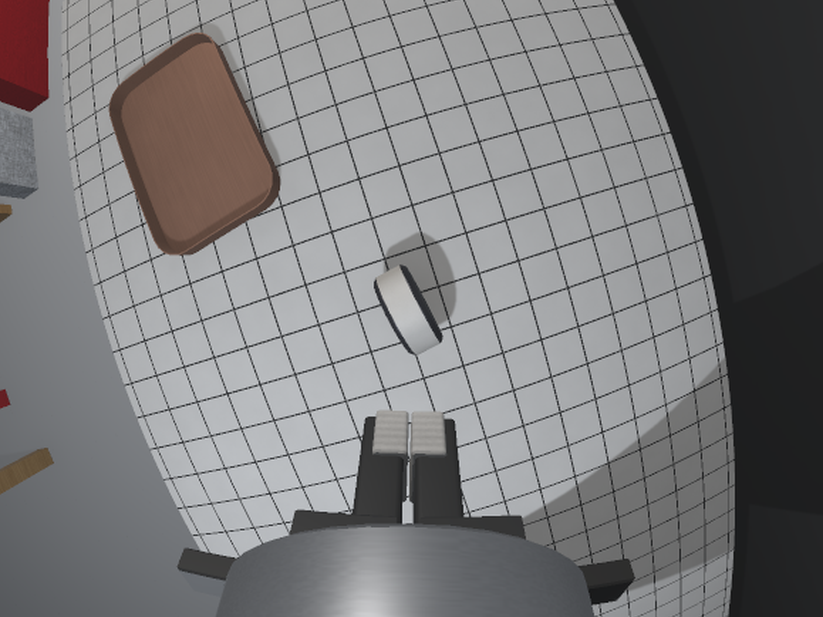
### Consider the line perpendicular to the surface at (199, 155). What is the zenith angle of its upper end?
0 deg

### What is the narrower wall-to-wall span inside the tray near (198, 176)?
16 cm

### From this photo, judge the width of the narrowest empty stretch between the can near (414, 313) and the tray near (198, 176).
14 cm

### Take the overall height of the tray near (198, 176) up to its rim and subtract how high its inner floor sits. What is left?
3 cm

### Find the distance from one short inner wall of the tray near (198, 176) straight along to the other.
24 cm

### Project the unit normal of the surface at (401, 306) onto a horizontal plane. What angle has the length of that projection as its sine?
13 deg

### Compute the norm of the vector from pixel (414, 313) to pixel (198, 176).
30 cm

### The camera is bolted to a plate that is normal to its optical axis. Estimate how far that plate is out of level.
6 deg

